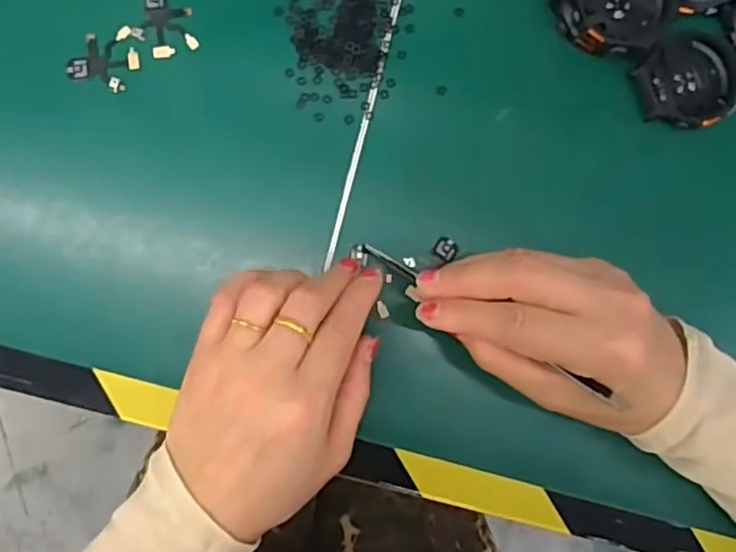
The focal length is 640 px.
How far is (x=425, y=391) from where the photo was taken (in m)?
0.324

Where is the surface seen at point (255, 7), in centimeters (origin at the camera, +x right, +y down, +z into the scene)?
(-5.9, -13.9, 32.4)

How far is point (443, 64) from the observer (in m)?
0.330

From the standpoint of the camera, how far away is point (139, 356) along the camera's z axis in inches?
12.25

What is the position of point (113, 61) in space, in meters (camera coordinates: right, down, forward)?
(-0.130, -0.109, 0.316)

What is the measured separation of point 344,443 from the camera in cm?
28.9

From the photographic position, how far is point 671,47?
1.099 ft

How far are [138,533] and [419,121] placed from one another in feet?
0.770

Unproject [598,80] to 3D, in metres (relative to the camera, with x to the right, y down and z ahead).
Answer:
(0.119, -0.102, 0.331)

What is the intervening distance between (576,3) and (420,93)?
0.289ft

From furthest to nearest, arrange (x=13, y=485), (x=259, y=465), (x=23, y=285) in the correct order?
(x=13, y=485) → (x=23, y=285) → (x=259, y=465)

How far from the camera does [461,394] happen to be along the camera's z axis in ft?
1.073

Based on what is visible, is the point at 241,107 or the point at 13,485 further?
the point at 13,485

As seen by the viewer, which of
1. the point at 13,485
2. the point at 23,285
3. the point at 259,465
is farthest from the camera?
the point at 13,485

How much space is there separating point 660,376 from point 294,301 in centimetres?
15.4

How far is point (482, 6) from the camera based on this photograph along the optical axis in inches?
13.07

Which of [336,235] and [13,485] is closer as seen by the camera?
[336,235]

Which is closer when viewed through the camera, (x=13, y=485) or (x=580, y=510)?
(x=580, y=510)

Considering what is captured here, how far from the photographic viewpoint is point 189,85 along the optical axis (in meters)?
0.321

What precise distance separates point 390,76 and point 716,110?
16.8 centimetres

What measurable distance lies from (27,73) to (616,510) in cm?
36.5

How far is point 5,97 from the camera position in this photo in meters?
0.310

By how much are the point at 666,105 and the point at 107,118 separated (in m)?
0.287
